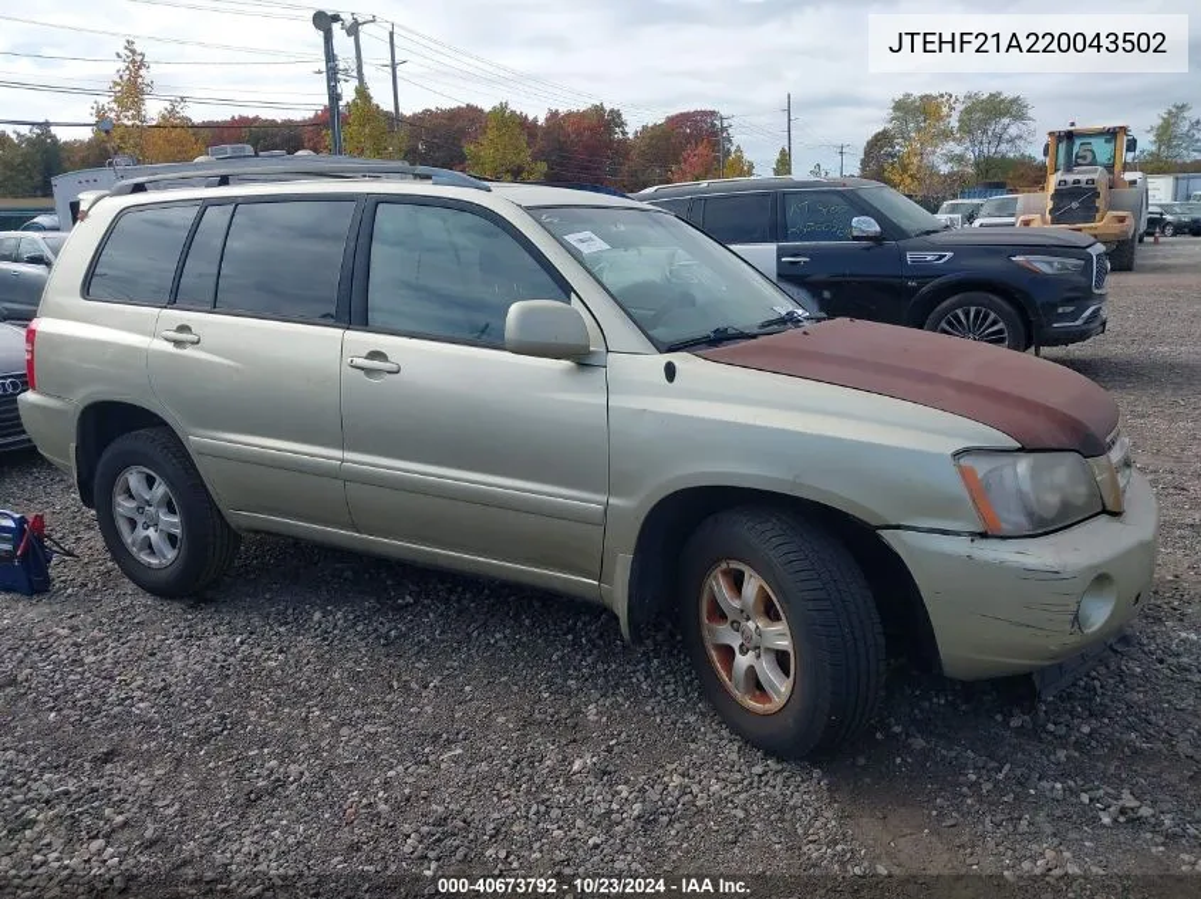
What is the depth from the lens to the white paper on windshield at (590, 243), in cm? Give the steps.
Edges: (564, 236), (611, 247)
Actual size parallel to the image plane ≈ 17.3 cm
Apparent size = √((611 − 564)² + (247 − 236)²) = 48 px
Focal length ≈ 1030 px
Distance = focal length × actual size / apparent size = 1030 × 17.3 / 48 = 371.2 cm
